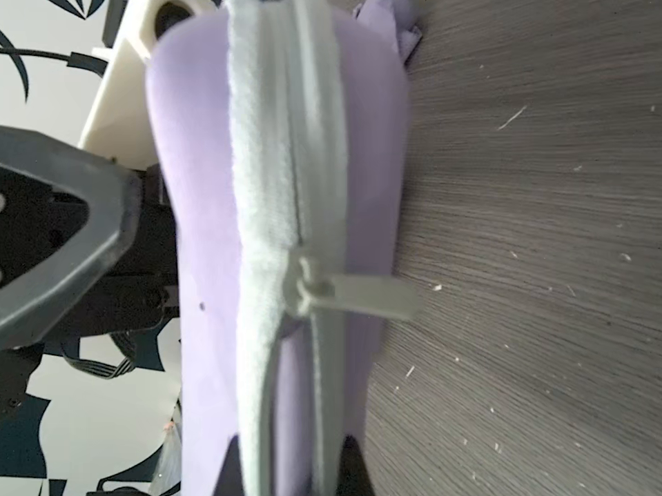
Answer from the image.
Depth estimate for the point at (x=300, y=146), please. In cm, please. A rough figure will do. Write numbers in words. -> seven centimetres
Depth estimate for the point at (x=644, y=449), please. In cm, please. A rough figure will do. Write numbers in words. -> twenty-one centimetres
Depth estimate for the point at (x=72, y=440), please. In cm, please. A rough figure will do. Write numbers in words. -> sixty-seven centimetres
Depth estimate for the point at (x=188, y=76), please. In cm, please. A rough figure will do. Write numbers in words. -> seven centimetres
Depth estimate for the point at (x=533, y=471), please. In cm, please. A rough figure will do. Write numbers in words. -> twenty-five centimetres
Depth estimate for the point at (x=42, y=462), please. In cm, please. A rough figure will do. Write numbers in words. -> sixty-six centimetres
